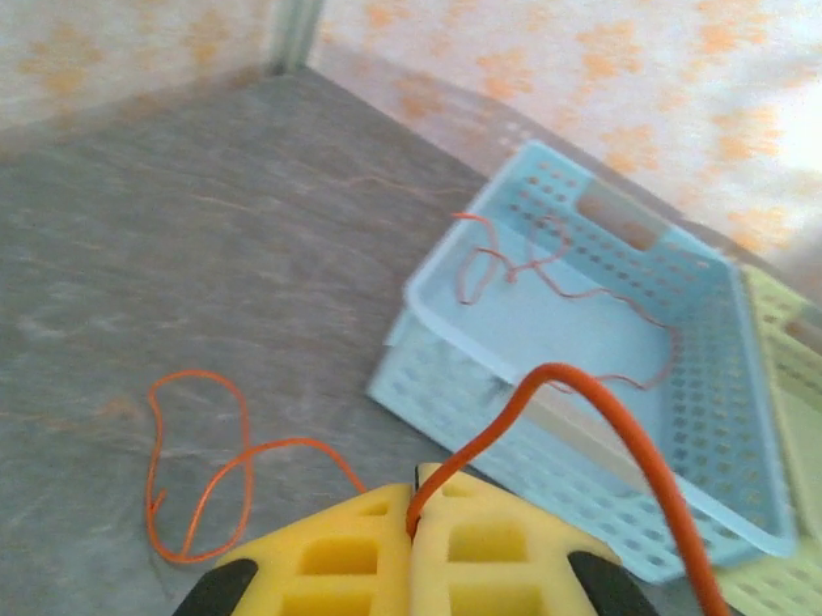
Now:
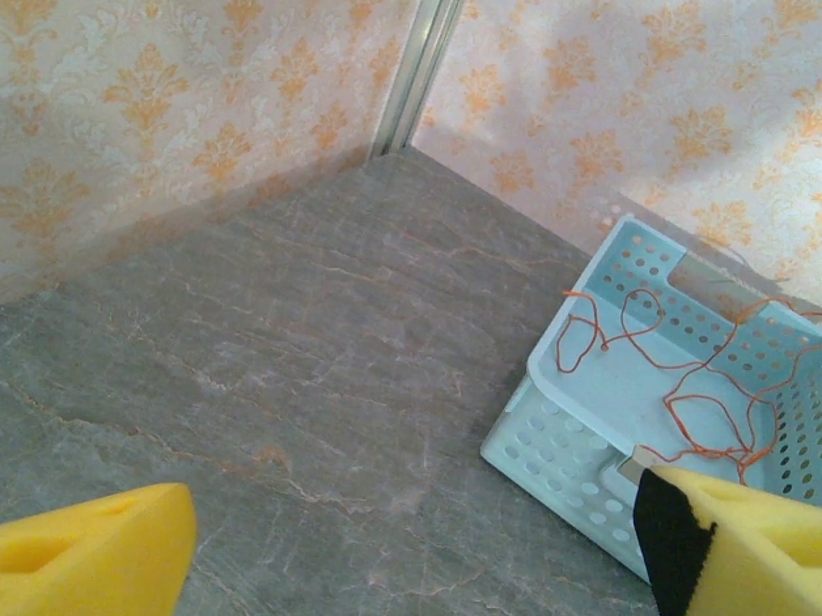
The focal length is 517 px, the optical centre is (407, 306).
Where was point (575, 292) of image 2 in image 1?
[469, 215]
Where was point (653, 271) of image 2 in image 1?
[560, 198]
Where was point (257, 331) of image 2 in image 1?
[106, 269]
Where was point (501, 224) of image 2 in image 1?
[407, 152]
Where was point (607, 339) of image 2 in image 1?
[513, 269]
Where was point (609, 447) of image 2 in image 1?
[492, 377]
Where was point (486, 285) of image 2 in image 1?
[385, 216]
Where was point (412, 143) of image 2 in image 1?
[310, 63]
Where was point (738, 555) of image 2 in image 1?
on the gripper
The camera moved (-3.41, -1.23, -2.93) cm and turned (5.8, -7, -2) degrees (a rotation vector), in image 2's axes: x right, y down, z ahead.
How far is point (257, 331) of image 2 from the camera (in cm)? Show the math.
Match in image 1: (106, 269)
Lens distortion: small
Without the rotation = (106, 269) rotated by (-5.8, 7, 2) degrees = (187, 313)
Parallax in x = 187 - 257 = -70 px
Pixels from centre = 187 - 407 = -220 px
Depth = (focal length * move right - pixels from centre * move ahead) / parallax = (517 * (-3.41) - (-220) * (-2.93)) / (-70) = (-1762.97 - 644.6) / (-70) = -2407.57 / (-70) = 34.4 cm
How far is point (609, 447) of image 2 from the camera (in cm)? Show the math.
Match in image 1: (492, 377)
Lens distortion: small
Without the rotation = (492, 377) rotated by (-5.8, 7, 2) degrees = (557, 438)
Parallax in x = 557 - 609 = -52 px
Pixels from centre = 557 - 407 = 150 px
Depth = (focal length * move right - pixels from centre * move ahead) / parallax = (517 * (-3.41) - 150 * (-2.93)) / (-52) = (-1762.97 - (-439.5)) / (-52) = -1323.47 / (-52) = 25.5 cm
